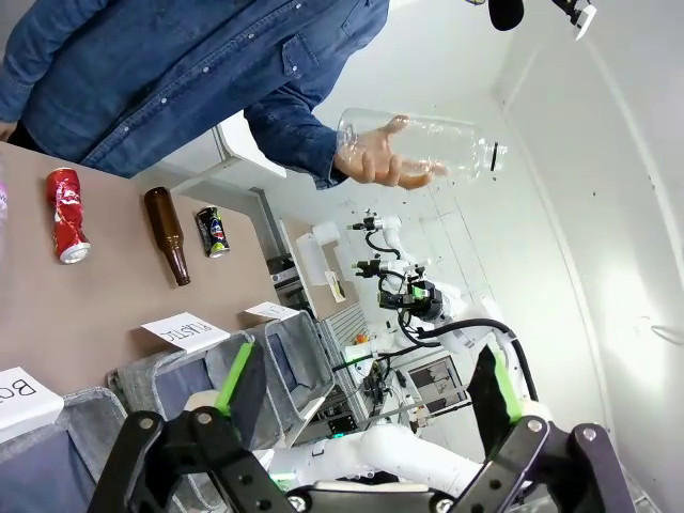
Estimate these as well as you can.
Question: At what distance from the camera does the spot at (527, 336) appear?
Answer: 2.727 metres

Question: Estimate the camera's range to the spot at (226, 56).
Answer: 0.445 metres

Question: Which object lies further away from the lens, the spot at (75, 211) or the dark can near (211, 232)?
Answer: the dark can near (211, 232)

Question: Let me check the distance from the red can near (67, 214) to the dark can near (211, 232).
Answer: 0.428 metres

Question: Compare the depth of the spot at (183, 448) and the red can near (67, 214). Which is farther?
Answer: the red can near (67, 214)

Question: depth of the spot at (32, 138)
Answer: 0.451 metres

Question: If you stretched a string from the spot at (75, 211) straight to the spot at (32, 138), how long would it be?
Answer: 0.208 metres

